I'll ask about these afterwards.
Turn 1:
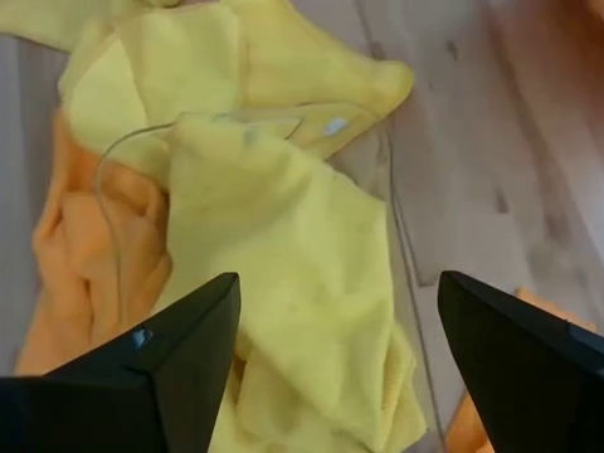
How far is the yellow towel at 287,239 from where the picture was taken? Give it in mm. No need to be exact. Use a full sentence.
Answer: The z-distance from the camera to the yellow towel at 287,239 is 216 mm.
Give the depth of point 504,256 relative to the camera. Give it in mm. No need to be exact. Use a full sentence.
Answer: The depth of point 504,256 is 317 mm.
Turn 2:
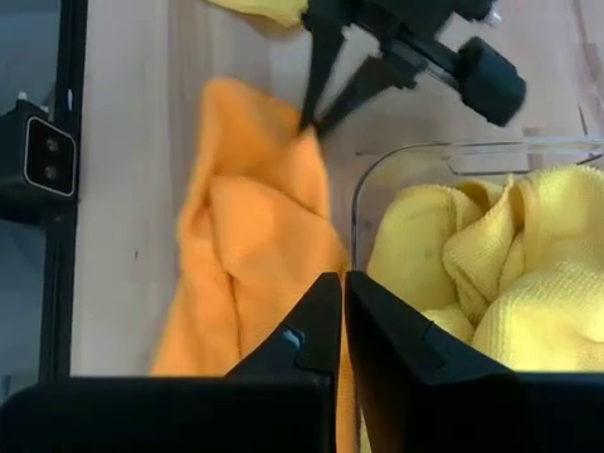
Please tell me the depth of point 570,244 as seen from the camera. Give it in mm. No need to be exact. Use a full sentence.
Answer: Seen from the camera, point 570,244 lies at a depth of 172 mm.
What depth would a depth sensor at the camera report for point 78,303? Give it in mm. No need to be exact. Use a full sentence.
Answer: The z-distance from the camera to point 78,303 is 276 mm.
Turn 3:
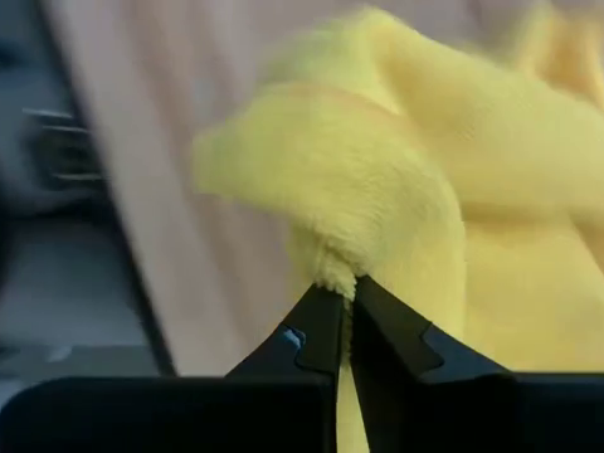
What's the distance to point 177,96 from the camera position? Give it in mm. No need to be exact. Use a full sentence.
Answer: Looking through the camera, point 177,96 is about 348 mm away.
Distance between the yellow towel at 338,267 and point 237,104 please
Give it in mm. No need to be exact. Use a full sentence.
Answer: Between the yellow towel at 338,267 and point 237,104, the distance is 265 mm.
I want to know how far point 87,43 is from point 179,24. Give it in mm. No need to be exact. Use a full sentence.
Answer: The distance separating point 87,43 and point 179,24 is roughly 94 mm.
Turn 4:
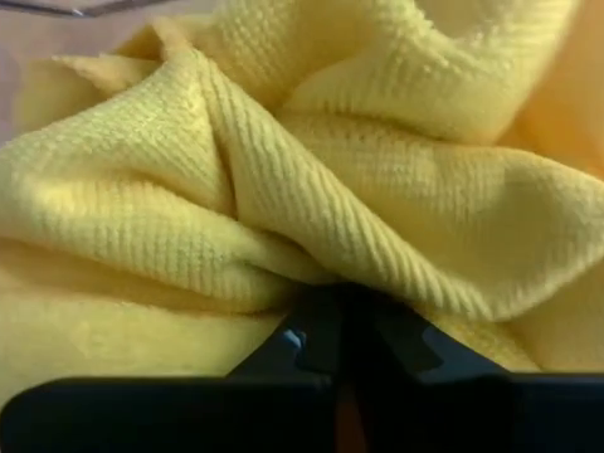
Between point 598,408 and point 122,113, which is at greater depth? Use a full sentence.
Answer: Measured from the camera, the farther of point 598,408 and point 122,113 is point 122,113.
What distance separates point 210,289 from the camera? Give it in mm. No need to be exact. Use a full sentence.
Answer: The image puts point 210,289 at a depth of 82 mm.
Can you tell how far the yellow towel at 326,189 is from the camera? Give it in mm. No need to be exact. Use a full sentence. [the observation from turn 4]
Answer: The distance between the lens and the yellow towel at 326,189 is 75 mm.
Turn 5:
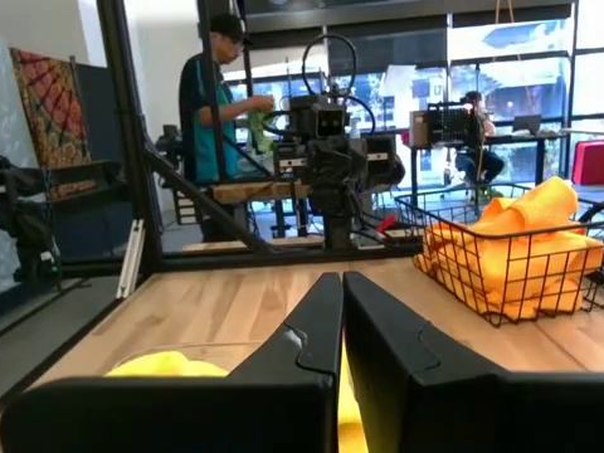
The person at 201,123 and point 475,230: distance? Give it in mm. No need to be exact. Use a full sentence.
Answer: The direct distance between the person at 201,123 and point 475,230 works out to 1550 mm.
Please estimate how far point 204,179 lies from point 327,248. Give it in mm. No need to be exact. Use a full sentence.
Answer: The distance separating point 204,179 and point 327,248 is roughly 1249 mm.
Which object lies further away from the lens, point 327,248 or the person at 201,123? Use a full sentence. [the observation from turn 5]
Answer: Between point 327,248 and the person at 201,123, the one lying at greater depth is the person at 201,123.
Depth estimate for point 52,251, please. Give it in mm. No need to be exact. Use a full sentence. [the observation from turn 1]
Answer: Seen from the camera, point 52,251 lies at a depth of 304 mm.
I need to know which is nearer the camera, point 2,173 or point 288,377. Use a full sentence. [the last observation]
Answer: Comparing point 2,173 with point 288,377, the nearer to the camera is point 288,377.
